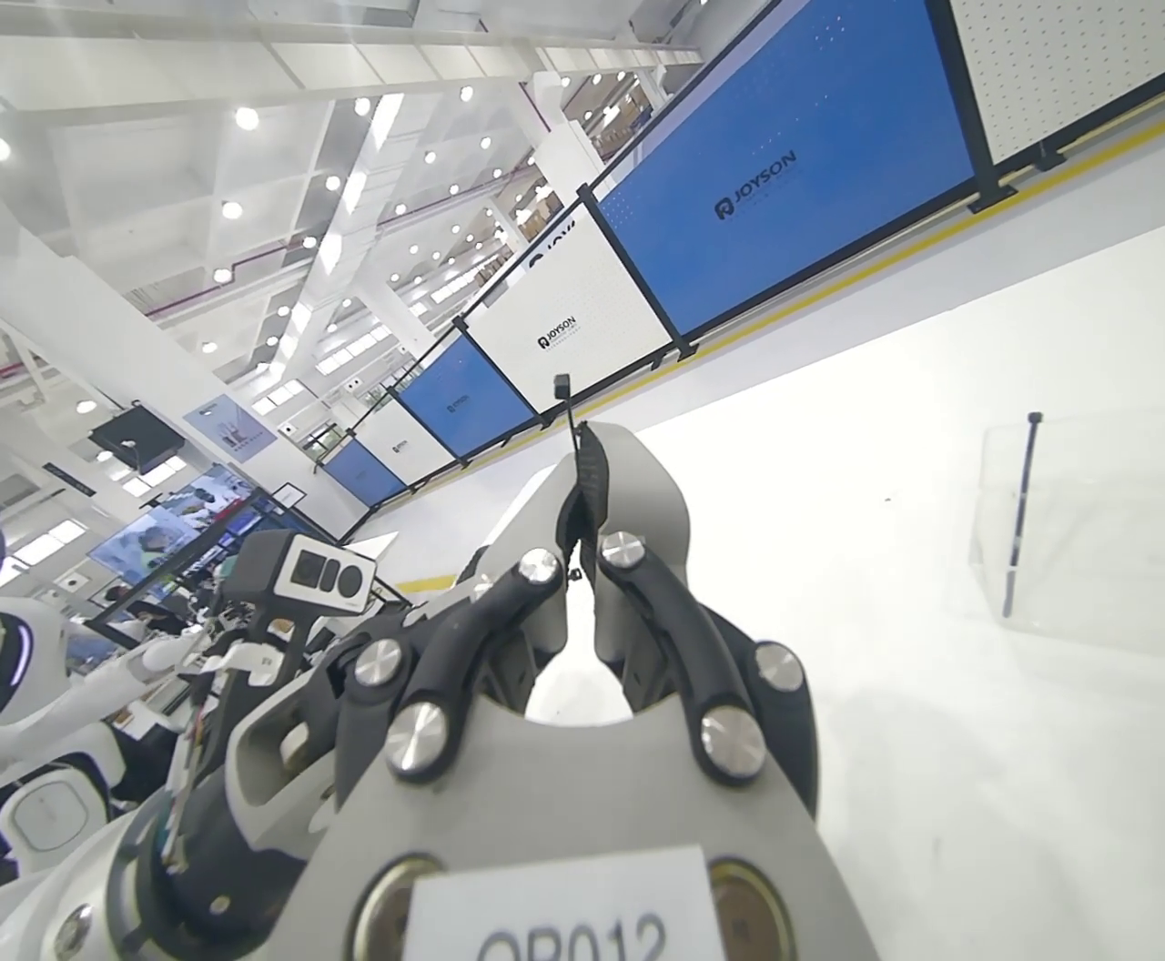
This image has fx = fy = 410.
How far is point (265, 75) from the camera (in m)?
4.059
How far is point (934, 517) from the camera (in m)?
0.239
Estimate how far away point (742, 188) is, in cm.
190.1
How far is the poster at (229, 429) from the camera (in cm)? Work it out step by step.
Actual size ≈ 48.6 cm
Edges: (217, 445), (245, 409)
Size in pixels = √((245 − 217)² + (445 − 409)²) = 46 px
Depth = focal length × actual size / size in pixels = 410 × 48.6 / 46 = 433.2 cm
